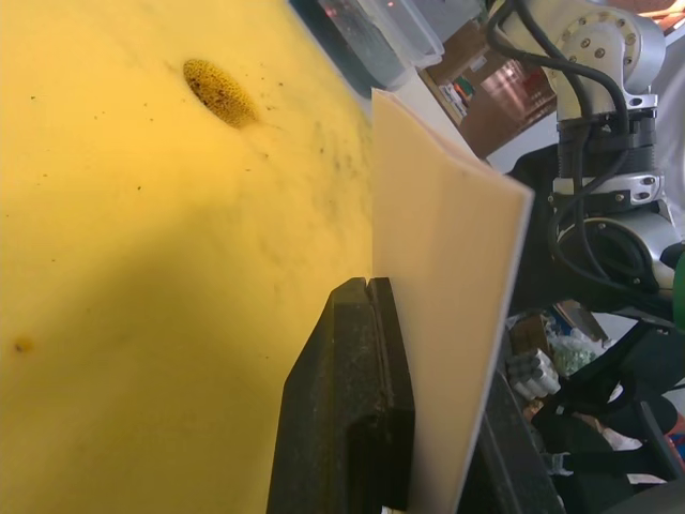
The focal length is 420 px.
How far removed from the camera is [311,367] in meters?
0.065

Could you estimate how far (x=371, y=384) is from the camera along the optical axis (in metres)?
0.061

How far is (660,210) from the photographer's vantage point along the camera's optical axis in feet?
0.965

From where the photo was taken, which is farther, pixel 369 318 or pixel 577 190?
pixel 577 190

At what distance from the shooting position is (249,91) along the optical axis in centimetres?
23.3

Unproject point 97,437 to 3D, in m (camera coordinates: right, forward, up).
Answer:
(-0.062, 0.105, -0.045)

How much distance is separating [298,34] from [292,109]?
0.328 ft

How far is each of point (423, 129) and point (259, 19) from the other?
10.72 inches

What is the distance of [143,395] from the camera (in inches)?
4.63

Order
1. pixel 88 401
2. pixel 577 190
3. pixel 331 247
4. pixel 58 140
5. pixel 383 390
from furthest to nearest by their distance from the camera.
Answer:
pixel 577 190, pixel 331 247, pixel 58 140, pixel 88 401, pixel 383 390

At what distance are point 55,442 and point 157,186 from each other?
0.090m

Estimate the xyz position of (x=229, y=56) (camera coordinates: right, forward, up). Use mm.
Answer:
(-64, 235, 113)

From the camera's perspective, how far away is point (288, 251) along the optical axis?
193 mm

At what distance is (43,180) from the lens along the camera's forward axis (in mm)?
125

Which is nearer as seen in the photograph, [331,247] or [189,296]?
[189,296]

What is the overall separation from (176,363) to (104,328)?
2.3 cm

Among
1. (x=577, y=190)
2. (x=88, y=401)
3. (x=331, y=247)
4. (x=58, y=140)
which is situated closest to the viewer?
(x=88, y=401)

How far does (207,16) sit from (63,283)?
0.616ft

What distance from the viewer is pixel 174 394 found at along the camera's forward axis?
12.4cm

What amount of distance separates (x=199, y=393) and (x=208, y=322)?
25 millimetres

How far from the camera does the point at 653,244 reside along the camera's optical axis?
27.7 cm

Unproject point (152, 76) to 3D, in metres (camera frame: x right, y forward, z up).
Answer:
(-0.083, 0.182, 0.079)

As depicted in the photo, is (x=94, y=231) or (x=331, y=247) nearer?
(x=94, y=231)
